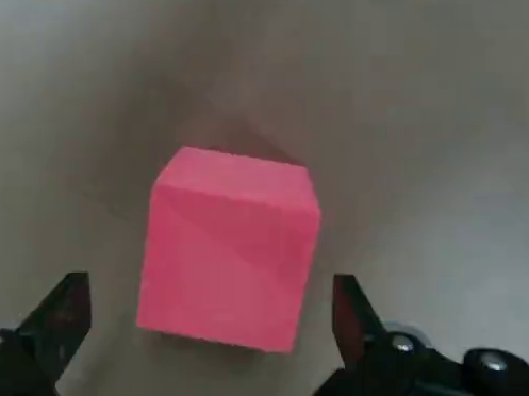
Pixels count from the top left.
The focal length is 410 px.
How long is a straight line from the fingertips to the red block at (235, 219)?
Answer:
3.7 centimetres.
